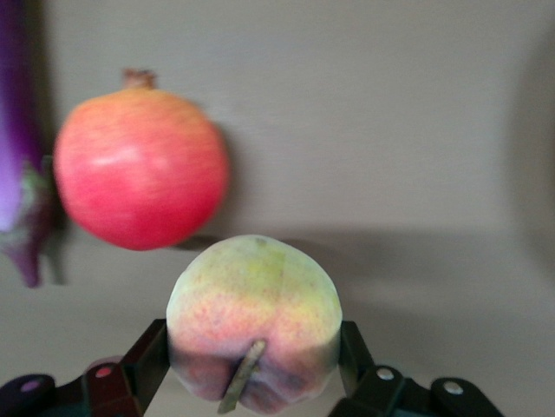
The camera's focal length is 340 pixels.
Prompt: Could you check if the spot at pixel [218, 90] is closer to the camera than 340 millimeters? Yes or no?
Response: Yes.

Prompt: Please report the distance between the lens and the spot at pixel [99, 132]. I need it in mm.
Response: 139 millimeters.

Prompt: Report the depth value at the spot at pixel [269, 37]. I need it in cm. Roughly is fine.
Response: 20 centimeters.

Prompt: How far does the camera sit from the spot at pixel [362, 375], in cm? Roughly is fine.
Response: 11 centimeters.

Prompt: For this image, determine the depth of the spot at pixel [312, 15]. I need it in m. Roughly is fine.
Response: 0.20 meters.

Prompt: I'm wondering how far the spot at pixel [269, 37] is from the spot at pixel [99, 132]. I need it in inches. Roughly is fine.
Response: 5 inches.

